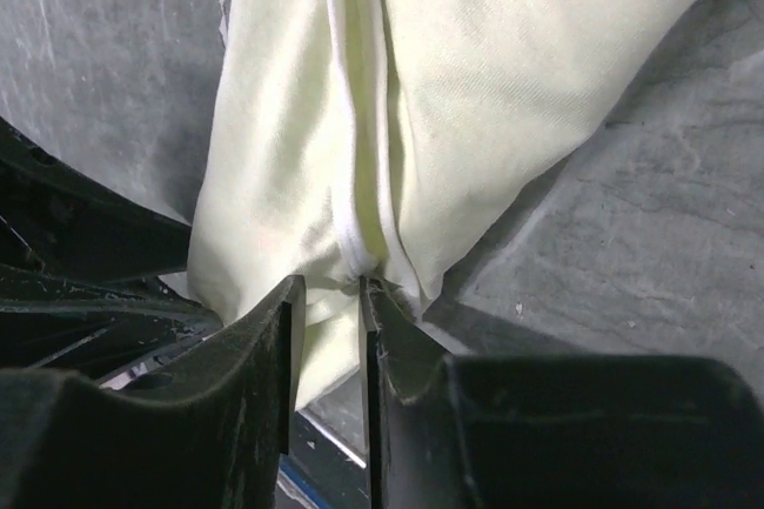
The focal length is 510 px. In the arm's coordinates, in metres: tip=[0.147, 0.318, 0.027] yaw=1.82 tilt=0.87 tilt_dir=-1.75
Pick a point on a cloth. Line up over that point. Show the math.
Cloth: pixel (435, 62)
Spot straight below the gripper: (336, 286)
Error right in the image: about 0.030 m
Error up in the image: about 0.071 m
Image right, in the arm's axes = (cos(yaw), sin(yaw)) = (cos(1.82), sin(1.82)) = (-0.247, 0.969)
Image up, in the arm's axes = (-sin(yaw), cos(yaw)) = (-0.969, -0.247)
Move = error right * image right + error up * image up = 0.030 * (-0.247, 0.969) + 0.071 * (-0.969, -0.247) = (-0.076, 0.012) m
Target = tip + move = (0.147, 0.318) + (-0.076, 0.012) = (0.071, 0.330) m
Distance to move = sqrt((-0.076)^2 + 0.012^2) = 0.077 m
Lined up to begin with (within 0.02 m)? 0.077 >= 0.02, so no
